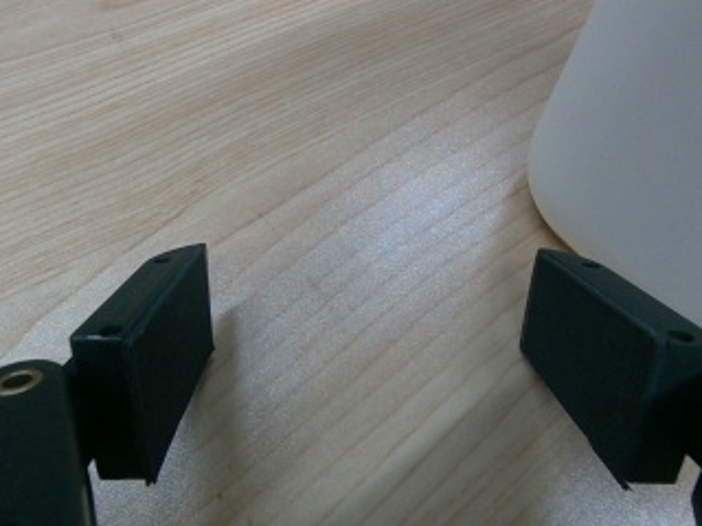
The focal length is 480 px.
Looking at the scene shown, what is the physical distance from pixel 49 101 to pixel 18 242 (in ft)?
0.16

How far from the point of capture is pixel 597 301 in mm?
75

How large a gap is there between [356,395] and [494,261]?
47 millimetres

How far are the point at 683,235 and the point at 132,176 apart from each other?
12.8cm

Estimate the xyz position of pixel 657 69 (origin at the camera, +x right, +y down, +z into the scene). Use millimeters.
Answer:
(53, -34, 85)

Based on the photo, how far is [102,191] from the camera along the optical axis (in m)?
0.12

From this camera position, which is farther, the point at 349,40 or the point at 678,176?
the point at 349,40

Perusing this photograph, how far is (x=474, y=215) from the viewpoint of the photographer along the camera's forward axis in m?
0.12

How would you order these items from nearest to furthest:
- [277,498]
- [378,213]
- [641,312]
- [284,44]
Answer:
[641,312]
[277,498]
[378,213]
[284,44]

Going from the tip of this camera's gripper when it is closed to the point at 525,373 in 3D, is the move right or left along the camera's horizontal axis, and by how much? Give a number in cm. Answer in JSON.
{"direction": "right", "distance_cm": 3.4}

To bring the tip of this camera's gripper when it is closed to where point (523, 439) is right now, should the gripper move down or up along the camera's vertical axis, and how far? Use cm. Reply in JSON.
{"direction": "down", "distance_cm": 2.8}

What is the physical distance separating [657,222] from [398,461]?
7.1 centimetres

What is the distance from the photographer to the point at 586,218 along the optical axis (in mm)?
101

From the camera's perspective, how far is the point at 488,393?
0.10 meters

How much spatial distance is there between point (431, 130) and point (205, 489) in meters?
0.11

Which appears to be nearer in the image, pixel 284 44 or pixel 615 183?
pixel 615 183

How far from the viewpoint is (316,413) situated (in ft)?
0.33

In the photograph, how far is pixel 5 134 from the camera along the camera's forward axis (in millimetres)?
130

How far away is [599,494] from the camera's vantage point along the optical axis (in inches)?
3.73

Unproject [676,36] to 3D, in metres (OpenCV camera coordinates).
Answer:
(0.053, -0.037, 0.080)

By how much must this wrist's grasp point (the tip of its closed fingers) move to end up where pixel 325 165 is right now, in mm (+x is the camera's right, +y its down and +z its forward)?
(-10, -34, 16)

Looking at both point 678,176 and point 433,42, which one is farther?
point 433,42

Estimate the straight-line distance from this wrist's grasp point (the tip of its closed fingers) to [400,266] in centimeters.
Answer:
1.1

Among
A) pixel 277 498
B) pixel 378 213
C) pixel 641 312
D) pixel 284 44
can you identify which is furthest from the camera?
pixel 284 44

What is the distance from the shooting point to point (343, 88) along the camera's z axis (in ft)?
0.47

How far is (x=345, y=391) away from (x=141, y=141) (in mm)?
89

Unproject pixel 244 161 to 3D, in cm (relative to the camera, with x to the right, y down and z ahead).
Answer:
(-2.9, -2.8, 12.9)
